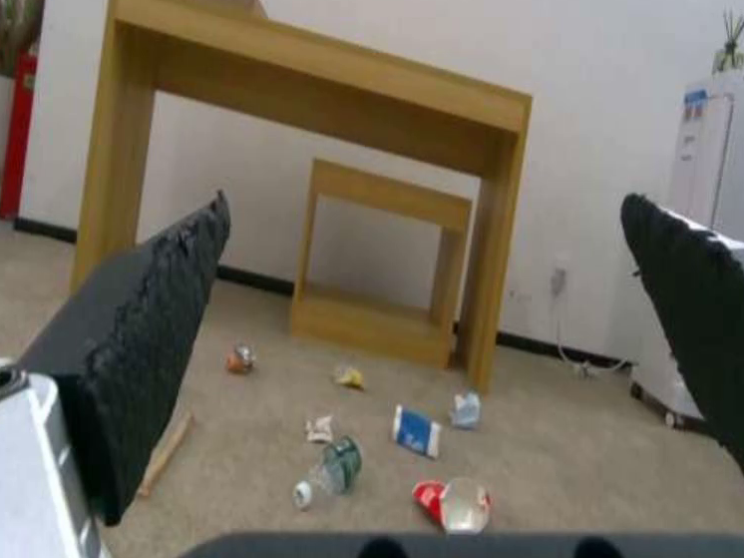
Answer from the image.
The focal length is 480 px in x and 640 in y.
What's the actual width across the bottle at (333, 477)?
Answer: 79 mm or so.
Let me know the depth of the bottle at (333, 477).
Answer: 951 mm or so.
